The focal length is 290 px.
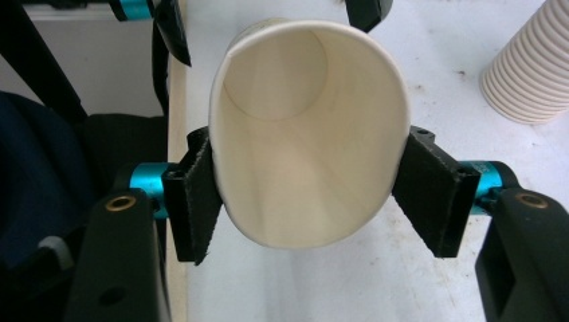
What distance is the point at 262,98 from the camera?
0.466 feet

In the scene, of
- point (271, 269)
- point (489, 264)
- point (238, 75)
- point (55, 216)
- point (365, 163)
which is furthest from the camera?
point (55, 216)

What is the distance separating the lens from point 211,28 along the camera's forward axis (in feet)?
0.961

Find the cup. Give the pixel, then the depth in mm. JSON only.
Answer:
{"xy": [309, 134], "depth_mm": 140}

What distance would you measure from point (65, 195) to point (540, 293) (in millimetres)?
316

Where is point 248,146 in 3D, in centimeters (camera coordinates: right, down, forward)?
(-1.5, -0.6, 12.7)

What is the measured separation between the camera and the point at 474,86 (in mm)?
270

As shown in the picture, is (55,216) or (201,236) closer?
(201,236)

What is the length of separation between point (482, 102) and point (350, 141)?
0.216 metres

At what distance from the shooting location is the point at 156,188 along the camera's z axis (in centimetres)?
7.8

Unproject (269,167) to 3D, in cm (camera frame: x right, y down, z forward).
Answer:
(-0.6, 0.3, 12.3)

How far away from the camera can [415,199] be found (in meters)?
0.090

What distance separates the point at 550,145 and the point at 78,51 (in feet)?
4.664

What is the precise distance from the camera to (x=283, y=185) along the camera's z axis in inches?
4.57

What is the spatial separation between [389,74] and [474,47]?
0.279m

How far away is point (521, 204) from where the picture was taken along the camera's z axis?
0.215 ft

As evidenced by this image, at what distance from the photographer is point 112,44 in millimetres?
1160

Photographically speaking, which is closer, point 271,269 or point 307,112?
point 307,112
